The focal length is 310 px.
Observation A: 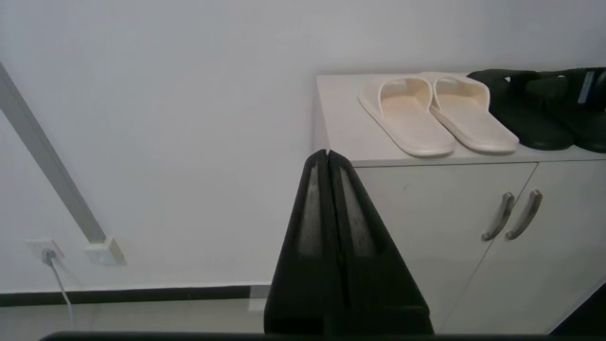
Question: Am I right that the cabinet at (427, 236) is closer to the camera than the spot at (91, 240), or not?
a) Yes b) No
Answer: a)

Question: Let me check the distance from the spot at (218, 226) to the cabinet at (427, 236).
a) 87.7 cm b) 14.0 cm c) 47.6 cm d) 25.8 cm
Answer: c)

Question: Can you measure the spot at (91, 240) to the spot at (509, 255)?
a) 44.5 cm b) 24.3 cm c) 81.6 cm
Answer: c)

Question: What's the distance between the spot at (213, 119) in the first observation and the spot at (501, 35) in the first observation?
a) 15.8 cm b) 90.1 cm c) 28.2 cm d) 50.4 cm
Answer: d)

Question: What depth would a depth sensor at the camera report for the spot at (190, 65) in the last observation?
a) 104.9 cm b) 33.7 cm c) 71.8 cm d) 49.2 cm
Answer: d)

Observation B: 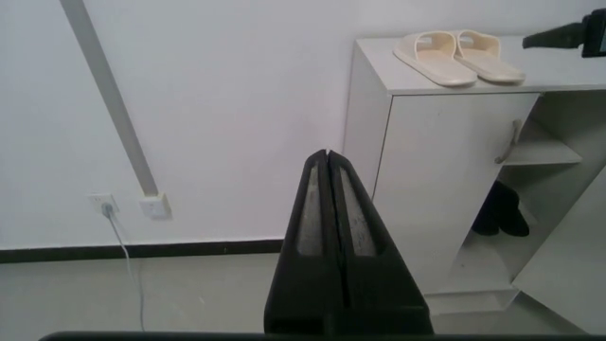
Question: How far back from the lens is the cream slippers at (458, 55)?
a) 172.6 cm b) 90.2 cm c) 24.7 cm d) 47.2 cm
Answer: d)

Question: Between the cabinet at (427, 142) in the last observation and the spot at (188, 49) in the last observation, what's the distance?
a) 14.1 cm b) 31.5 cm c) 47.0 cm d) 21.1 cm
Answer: c)

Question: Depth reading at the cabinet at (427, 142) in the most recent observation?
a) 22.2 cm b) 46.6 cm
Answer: b)

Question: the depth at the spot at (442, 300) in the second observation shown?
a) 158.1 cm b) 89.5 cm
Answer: b)

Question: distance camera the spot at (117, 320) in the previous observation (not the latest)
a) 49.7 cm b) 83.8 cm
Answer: b)

